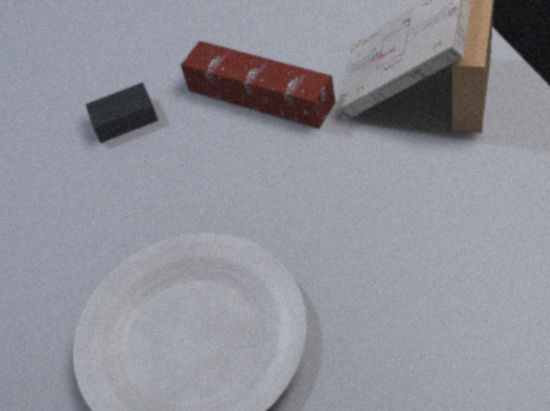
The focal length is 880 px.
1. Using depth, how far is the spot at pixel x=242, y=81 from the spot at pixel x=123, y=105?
~14 cm
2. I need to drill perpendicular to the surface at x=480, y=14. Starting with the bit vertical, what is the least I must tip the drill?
~0°
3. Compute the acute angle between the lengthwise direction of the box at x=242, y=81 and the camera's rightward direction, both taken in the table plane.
~28°
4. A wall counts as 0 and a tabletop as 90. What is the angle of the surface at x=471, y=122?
~0°
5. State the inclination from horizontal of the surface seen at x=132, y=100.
~0°
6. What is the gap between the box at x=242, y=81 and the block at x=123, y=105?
~5 cm
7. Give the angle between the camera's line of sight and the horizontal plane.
~52°
